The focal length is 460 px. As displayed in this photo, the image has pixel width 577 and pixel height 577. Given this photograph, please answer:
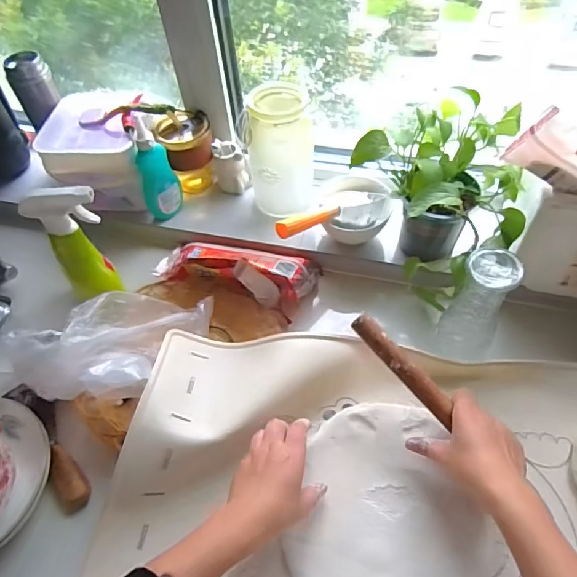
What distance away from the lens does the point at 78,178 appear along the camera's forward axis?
0.774m

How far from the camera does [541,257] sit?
574mm

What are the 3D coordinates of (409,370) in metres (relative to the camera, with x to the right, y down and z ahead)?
(0.134, 0.090, 0.514)

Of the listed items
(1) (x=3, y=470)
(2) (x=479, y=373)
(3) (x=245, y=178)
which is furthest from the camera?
(3) (x=245, y=178)

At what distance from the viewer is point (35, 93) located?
72.3cm

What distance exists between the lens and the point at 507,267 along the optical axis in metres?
0.488

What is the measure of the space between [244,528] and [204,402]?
174 millimetres

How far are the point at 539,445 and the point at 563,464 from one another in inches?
1.15

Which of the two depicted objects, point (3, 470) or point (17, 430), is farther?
point (17, 430)

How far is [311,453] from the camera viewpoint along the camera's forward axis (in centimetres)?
54.0

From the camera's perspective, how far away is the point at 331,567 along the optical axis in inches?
19.07

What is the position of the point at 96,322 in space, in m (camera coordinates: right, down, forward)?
(-0.221, 0.039, 0.535)

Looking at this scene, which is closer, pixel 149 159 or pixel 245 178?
pixel 149 159

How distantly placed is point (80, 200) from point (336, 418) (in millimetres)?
407

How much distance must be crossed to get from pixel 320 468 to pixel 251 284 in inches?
9.68

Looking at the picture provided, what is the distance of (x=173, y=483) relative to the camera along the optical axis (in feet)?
1.726

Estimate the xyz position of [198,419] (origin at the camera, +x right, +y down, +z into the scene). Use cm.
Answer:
(-10.3, 15.0, 53.2)

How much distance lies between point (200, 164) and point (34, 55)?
11.84 inches

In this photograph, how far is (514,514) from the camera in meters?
0.385

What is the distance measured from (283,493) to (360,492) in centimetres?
11.6

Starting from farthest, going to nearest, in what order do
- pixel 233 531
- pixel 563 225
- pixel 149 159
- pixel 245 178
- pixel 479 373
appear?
1. pixel 245 178
2. pixel 149 159
3. pixel 479 373
4. pixel 563 225
5. pixel 233 531

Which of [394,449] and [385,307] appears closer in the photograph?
[394,449]

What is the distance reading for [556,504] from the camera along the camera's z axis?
508 mm
